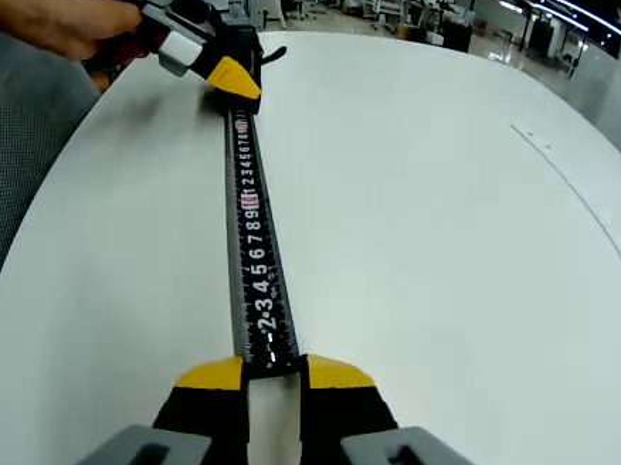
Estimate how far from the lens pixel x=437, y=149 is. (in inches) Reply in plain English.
I'd estimate 10.7 in.
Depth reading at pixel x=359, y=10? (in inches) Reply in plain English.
166.5 in from the camera.
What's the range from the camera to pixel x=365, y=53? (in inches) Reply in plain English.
Its depth is about 19.3 in.
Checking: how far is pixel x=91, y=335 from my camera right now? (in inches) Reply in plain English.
4.9 in or so.
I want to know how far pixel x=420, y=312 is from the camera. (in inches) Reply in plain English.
Depth: 6.2 in.
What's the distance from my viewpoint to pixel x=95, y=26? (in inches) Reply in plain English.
6.0 in or so.
